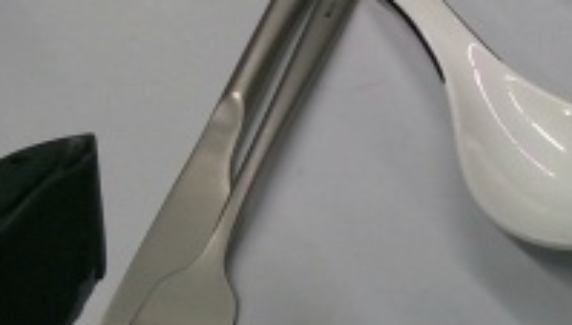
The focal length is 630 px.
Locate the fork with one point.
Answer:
(217, 240)

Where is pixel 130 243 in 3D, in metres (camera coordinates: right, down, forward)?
(-0.041, 0.021, 0.174)

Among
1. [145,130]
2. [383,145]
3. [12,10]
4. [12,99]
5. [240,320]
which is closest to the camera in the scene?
[240,320]

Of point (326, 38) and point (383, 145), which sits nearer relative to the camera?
point (383, 145)

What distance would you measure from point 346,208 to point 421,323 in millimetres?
36

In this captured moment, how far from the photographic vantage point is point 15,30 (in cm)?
25.1

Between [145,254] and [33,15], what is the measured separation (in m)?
0.13

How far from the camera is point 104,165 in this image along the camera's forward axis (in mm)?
195

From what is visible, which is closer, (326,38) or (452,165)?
(452,165)

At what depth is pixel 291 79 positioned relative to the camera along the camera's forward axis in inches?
7.63

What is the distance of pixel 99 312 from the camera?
16.3 centimetres

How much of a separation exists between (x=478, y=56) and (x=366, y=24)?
0.158ft

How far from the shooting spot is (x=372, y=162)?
0.17m

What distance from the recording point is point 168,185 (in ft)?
0.60

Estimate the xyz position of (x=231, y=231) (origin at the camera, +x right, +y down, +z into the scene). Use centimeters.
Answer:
(-1.4, 1.8, 16.7)

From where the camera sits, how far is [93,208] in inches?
3.54

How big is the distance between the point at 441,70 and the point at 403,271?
59 mm

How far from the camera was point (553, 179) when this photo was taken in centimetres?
15.4
